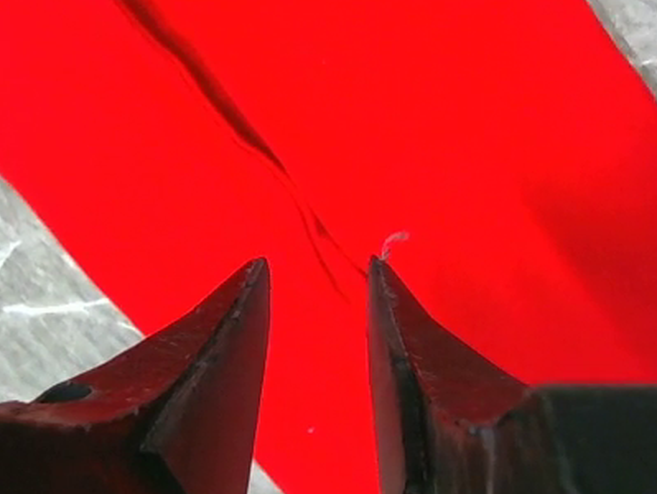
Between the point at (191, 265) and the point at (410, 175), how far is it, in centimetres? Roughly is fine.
11 centimetres
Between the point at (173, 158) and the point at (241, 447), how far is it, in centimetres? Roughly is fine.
17 centimetres
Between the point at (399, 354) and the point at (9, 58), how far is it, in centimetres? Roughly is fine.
24 centimetres
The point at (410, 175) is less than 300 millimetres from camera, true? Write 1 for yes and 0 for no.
1
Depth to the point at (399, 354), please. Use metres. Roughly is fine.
0.09 metres
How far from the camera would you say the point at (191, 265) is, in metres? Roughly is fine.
0.28 metres
